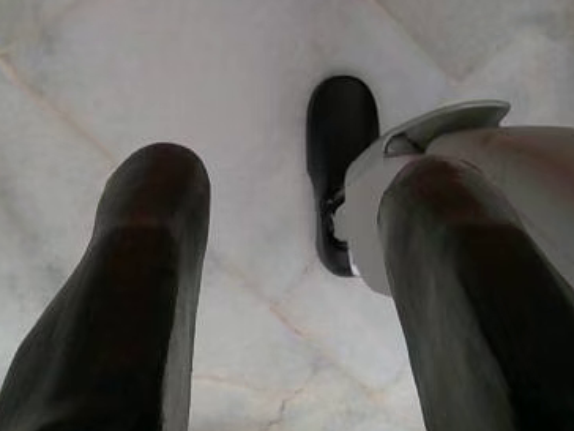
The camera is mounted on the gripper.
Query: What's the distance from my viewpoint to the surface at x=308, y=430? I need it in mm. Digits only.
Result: 716
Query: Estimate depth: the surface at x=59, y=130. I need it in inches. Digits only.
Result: 25.4
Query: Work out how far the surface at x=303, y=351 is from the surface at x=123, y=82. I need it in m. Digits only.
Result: 0.339
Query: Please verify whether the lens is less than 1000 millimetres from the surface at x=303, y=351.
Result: yes
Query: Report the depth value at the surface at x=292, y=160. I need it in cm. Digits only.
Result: 65.3
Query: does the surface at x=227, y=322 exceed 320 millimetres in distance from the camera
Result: yes
